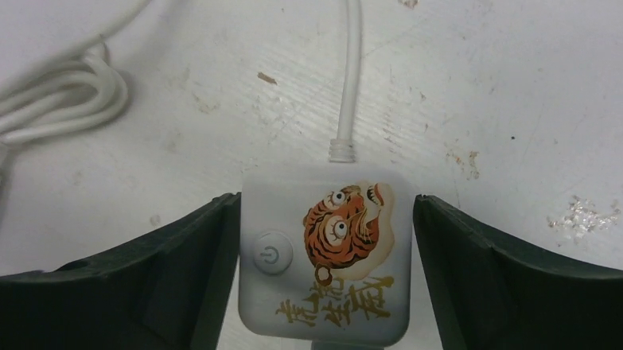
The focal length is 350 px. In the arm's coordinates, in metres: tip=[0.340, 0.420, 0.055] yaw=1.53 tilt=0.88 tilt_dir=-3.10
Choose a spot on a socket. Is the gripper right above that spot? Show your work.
Socket: pixel (325, 258)
Where the gripper would land: (327, 200)
Gap right in the picture ≈ 0.004 m
Gap up in the picture ≈ -0.013 m
Picture right, in the arm's axes = (cos(yaw), sin(yaw)) = (cos(1.53), sin(1.53)) = (0.041, 0.999)
Picture up, in the arm's axes = (-sin(yaw), cos(yaw)) = (-0.999, 0.041)
Move = gap right · picture right + gap up · picture up = 0.004 · (0.041, 0.999) + (-0.013) · (-0.999, 0.041) = (0.013, 0.003) m
Goal = tip + move = (0.340, 0.420) + (0.013, 0.003) = (0.353, 0.423) m
Length of the move = √(0.013² + 0.003²) = 0.013 m
Lined up (within 0.02 m)? 0.013 < 0.02, so yes
